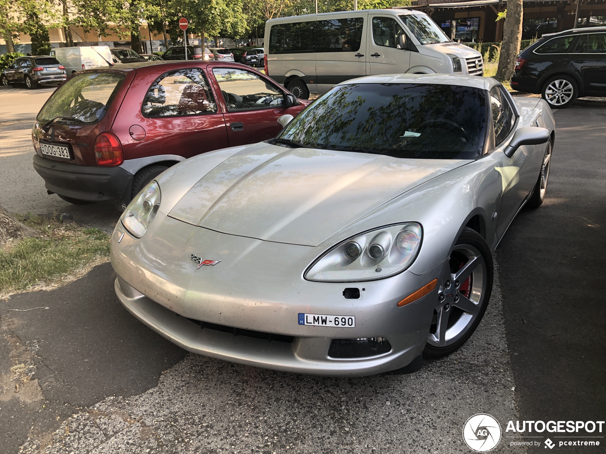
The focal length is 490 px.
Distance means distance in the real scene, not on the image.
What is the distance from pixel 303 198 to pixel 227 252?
0.54 m

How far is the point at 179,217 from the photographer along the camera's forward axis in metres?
2.76

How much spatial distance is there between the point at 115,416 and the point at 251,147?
2145mm

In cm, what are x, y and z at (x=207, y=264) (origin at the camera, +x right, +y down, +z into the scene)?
(-46, 18, 234)

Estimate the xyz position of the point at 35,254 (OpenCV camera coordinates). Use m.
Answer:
(-2.20, 0.23, 4.01)

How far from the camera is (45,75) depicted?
24.0 meters

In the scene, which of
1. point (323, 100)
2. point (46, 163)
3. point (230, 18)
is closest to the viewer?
point (323, 100)

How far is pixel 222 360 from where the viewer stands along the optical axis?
233cm

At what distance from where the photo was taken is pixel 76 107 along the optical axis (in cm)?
476

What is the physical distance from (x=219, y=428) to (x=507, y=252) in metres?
2.84

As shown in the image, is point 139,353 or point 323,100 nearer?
point 139,353

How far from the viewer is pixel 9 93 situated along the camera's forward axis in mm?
22562

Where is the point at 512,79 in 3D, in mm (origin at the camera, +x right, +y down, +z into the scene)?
(5062, -3555, 11781)

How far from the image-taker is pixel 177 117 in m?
4.90

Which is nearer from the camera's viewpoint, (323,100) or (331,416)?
(331,416)

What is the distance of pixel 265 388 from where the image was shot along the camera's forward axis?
2.48 m

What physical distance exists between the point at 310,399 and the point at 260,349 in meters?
0.41

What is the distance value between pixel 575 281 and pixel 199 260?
2.72m

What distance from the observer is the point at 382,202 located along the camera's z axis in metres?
2.53

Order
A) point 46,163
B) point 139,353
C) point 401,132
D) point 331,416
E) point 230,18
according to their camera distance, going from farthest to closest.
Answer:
point 230,18
point 46,163
point 401,132
point 139,353
point 331,416

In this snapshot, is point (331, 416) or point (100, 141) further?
point (100, 141)

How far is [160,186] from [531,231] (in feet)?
10.8

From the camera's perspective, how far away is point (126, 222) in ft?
9.75
